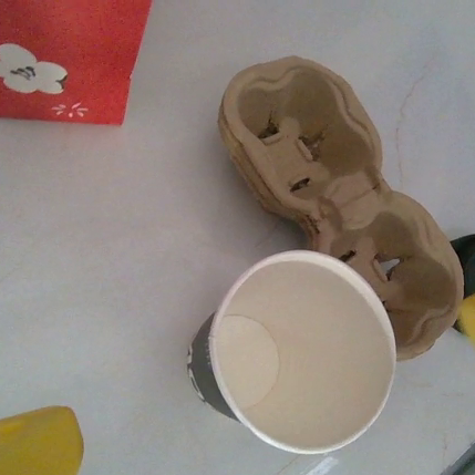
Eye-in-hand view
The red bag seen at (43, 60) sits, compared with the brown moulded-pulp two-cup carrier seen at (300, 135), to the left in the photo.
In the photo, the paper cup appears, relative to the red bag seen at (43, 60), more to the right.
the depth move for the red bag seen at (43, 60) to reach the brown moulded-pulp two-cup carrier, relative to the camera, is farther
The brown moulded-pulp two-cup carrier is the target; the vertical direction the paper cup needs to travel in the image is up.
